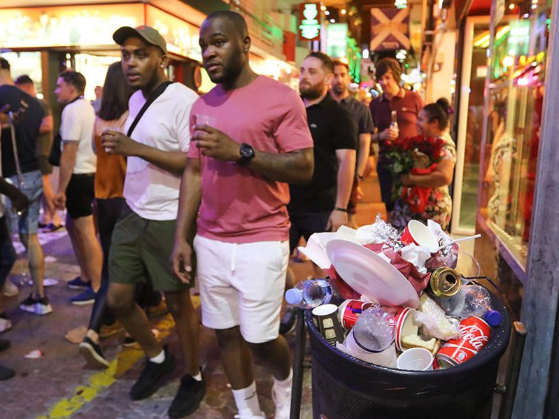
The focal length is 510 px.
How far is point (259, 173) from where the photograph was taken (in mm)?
2521

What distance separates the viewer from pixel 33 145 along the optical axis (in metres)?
4.93

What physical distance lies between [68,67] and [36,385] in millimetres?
8779

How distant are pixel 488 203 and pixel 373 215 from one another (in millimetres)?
5481

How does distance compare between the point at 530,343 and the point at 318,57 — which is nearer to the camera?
the point at 530,343

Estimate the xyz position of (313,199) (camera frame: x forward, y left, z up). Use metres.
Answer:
(4.17, -0.28, 0.08)

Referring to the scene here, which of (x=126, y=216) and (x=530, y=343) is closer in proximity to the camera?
(x=530, y=343)

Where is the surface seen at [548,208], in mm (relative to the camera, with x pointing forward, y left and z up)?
(2042, -1083, 6)

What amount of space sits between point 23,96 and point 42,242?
3.16 metres

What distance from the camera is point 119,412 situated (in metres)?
3.25

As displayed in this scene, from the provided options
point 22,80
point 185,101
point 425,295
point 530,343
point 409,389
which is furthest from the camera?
point 22,80

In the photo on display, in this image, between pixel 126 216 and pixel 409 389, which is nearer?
pixel 409 389

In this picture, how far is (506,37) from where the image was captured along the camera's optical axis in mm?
3726

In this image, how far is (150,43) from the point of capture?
314 centimetres

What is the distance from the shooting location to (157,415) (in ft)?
10.6

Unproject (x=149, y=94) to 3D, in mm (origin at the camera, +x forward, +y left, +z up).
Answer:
(3234, 826, 729)

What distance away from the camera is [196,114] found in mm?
2721

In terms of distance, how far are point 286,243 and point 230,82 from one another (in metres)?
0.91

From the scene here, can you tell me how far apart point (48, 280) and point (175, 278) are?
10.6ft

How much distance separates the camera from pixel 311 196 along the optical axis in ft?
13.7

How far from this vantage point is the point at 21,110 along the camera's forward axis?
4.59 m

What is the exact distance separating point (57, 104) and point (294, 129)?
9.50 metres

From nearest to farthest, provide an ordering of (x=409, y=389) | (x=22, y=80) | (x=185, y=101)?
(x=409, y=389) < (x=185, y=101) < (x=22, y=80)
